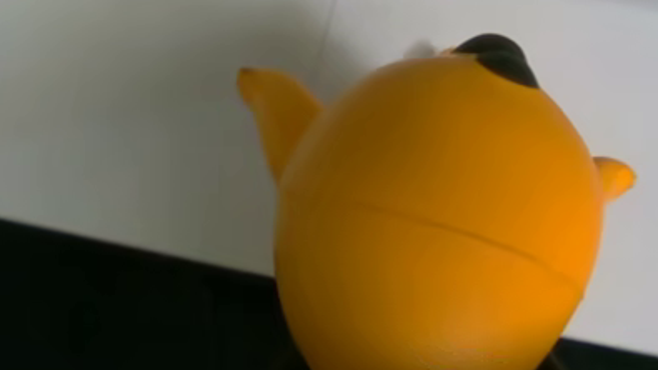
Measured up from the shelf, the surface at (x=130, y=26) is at 0.000 meters.
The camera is 0.186 meters above the shelf.
